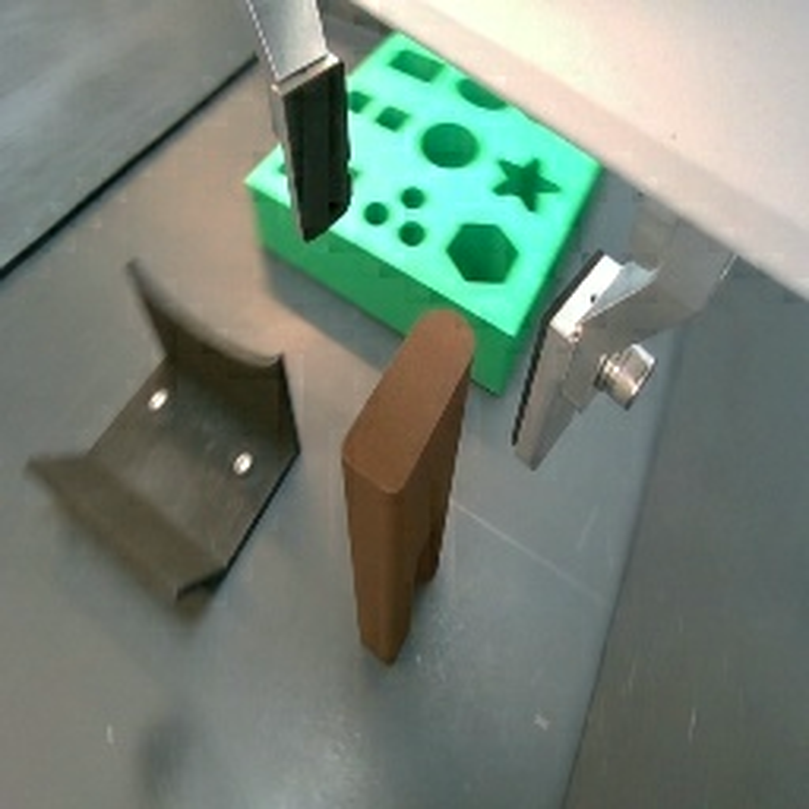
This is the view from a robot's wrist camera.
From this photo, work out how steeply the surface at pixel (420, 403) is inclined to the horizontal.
0 degrees.
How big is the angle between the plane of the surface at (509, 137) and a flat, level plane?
1 degree.
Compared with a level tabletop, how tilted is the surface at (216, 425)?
1 degree.
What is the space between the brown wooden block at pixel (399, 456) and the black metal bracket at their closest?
8 centimetres.
